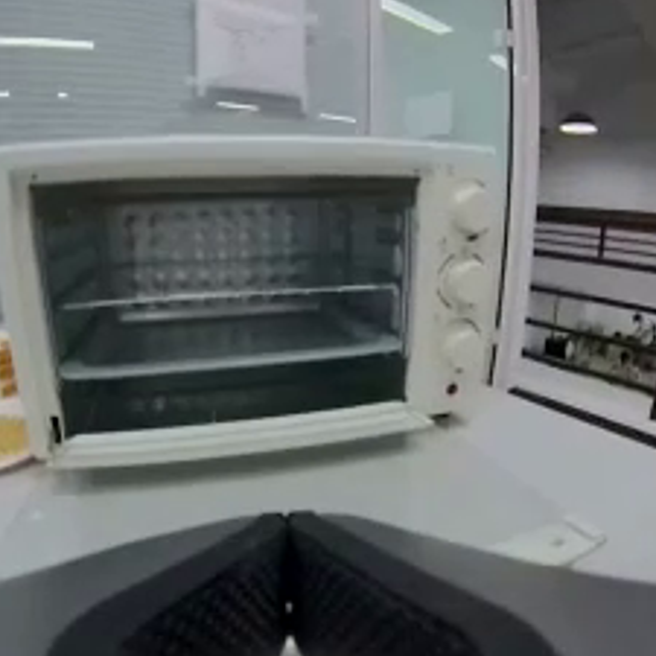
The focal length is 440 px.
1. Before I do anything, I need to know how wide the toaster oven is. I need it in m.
I'd say 0.251 m.
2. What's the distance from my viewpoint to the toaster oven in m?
Depth: 0.571 m.
